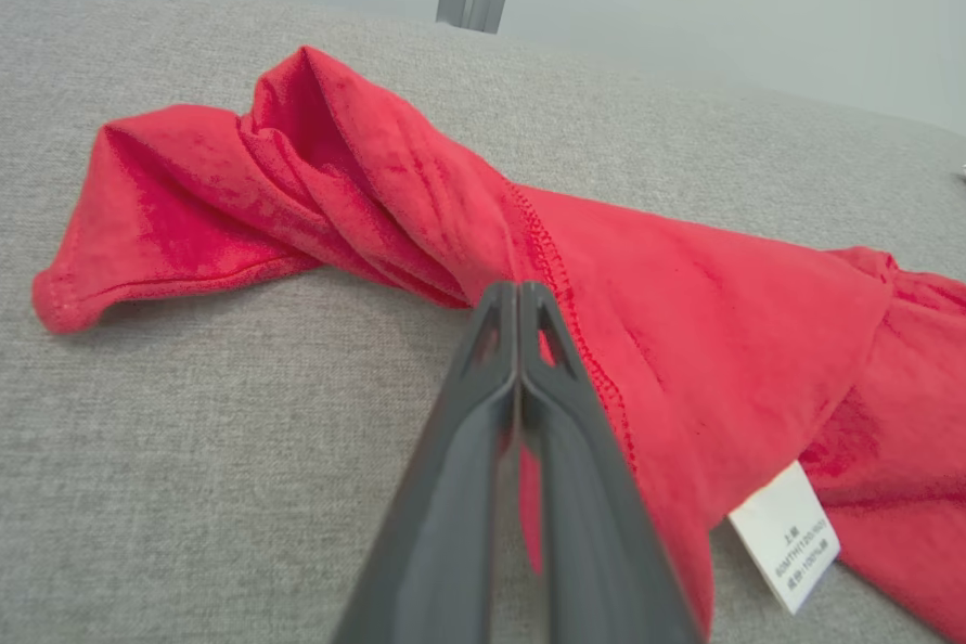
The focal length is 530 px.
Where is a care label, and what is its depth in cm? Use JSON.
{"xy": [783, 527], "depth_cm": 14.4}
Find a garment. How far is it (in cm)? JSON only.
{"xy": [777, 353], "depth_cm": 15.7}
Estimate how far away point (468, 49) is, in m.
0.327
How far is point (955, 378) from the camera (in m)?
0.173
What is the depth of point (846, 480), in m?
0.154
